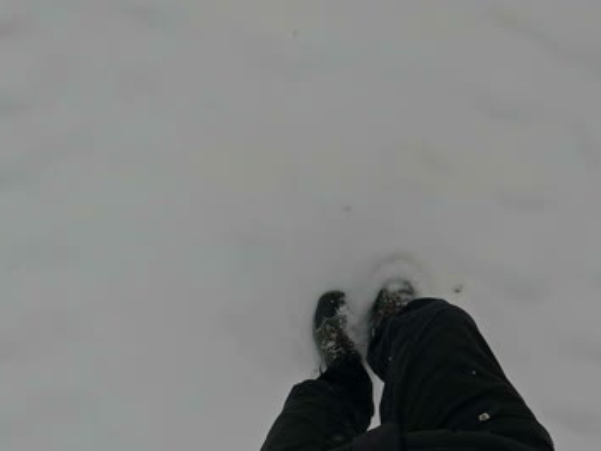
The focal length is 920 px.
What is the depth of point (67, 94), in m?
3.016
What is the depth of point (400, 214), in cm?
302.5
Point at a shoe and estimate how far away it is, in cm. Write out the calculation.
Position in the image: (332, 328)
Edges: (330, 292), (335, 363)
Size in the image = √((335 - 330)² + (363 - 292)²) = 71 px
Actual size ≈ 22.0 cm
Depth = focal length · actual size / size in the image = 920 · 22.0 / 71 = 285.1 cm
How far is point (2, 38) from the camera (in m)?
3.046
